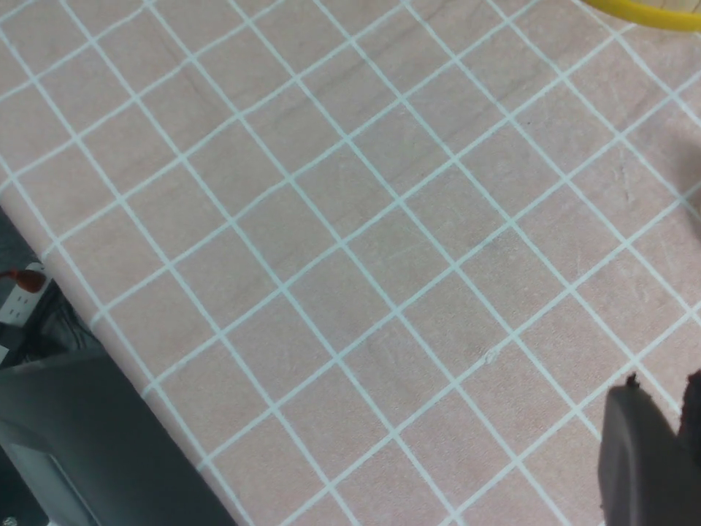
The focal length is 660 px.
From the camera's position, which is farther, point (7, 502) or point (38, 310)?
point (38, 310)

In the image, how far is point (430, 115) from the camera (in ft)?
1.250

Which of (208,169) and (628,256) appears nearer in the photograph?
(628,256)

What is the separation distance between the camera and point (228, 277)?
14.41 inches

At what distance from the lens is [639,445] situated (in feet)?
0.288

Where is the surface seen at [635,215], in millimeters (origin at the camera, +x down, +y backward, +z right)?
(-26, -353, 156)

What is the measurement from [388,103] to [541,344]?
0.533 feet

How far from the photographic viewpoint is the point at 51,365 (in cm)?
69.4

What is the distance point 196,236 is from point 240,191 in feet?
0.114

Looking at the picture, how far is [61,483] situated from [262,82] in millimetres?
386

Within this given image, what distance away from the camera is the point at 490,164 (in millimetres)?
370

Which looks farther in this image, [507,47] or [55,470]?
[55,470]

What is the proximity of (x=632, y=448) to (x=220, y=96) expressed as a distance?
13.84 inches

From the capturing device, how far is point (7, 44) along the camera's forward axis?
41.9 centimetres

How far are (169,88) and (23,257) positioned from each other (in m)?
1.030

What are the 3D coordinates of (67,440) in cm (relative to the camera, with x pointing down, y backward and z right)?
(16.1, -62.0, -25.5)

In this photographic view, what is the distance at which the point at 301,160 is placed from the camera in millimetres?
381

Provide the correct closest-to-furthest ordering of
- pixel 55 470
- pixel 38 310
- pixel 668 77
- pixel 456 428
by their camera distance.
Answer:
1. pixel 456 428
2. pixel 668 77
3. pixel 55 470
4. pixel 38 310

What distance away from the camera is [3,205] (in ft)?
1.288

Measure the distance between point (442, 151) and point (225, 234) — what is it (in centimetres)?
13.0

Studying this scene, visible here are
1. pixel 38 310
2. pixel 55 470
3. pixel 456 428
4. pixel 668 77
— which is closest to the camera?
pixel 456 428

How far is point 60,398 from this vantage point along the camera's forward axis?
65.7 cm

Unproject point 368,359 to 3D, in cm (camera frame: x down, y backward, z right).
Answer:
(5.1, -34.7, 0.9)
